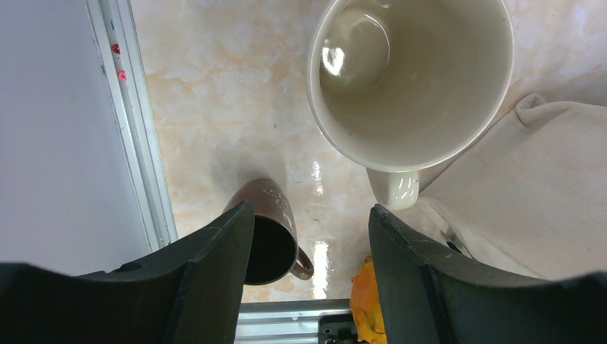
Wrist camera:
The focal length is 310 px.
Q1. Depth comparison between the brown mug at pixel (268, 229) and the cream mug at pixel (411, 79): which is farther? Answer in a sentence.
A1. Measured from the camera, the farther of the brown mug at pixel (268, 229) and the cream mug at pixel (411, 79) is the brown mug.

